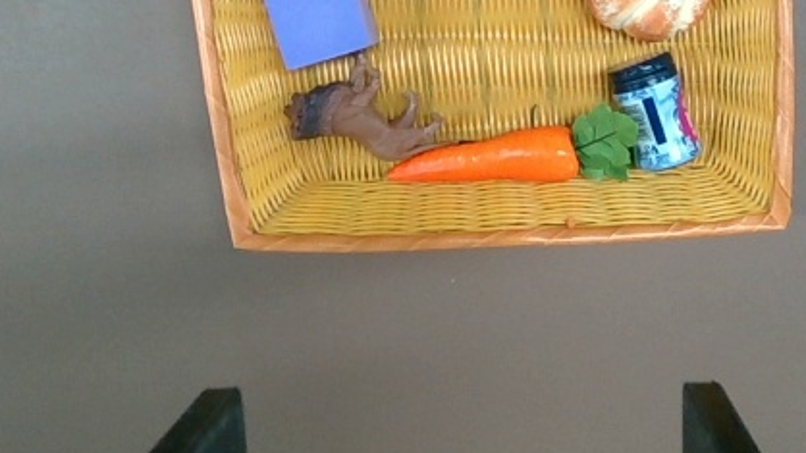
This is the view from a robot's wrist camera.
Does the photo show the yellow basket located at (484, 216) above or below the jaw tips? above
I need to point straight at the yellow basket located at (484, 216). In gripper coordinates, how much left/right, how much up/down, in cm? 0.8 centimeters to the left / 4.9 centimeters down
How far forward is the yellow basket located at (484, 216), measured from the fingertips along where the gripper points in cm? 36.6 centimeters
